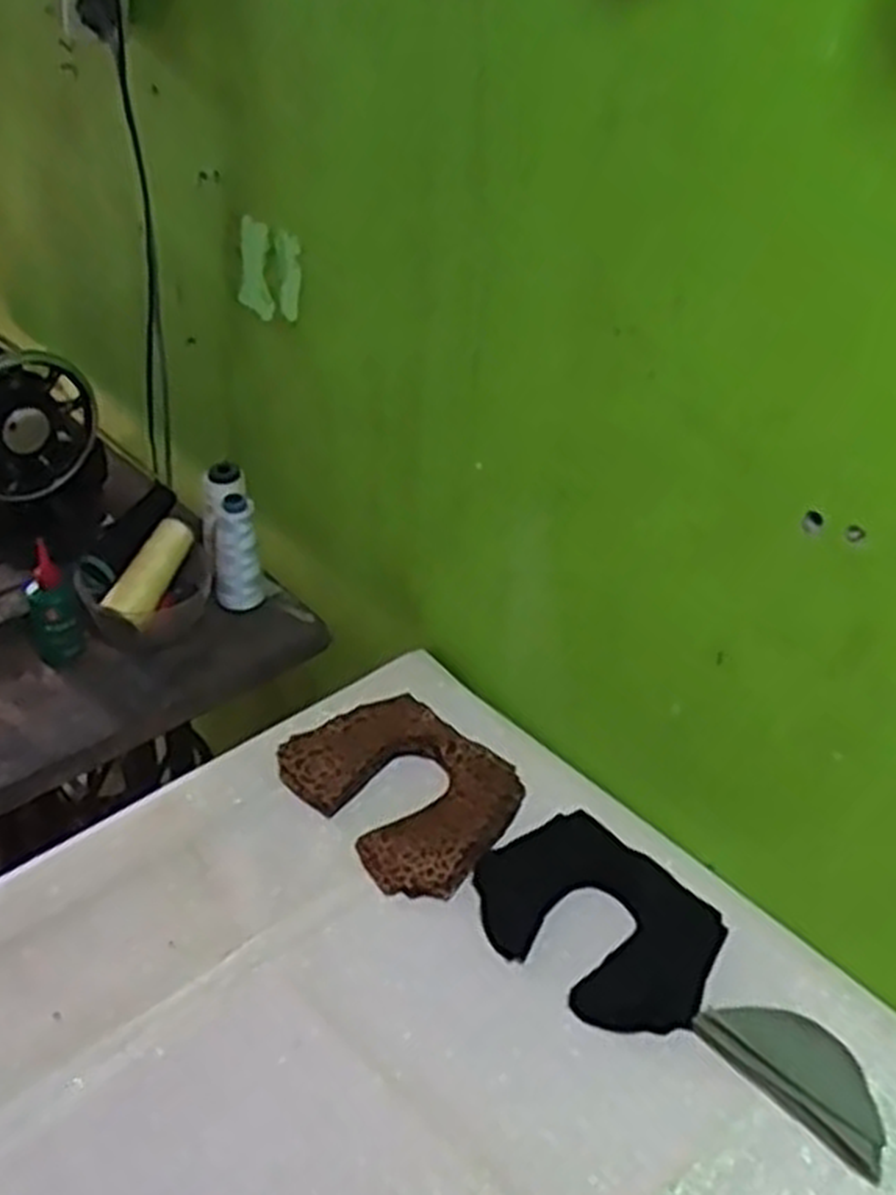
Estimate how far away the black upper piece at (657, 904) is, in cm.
71.2
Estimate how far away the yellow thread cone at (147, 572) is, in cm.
94.9
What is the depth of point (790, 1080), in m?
0.62
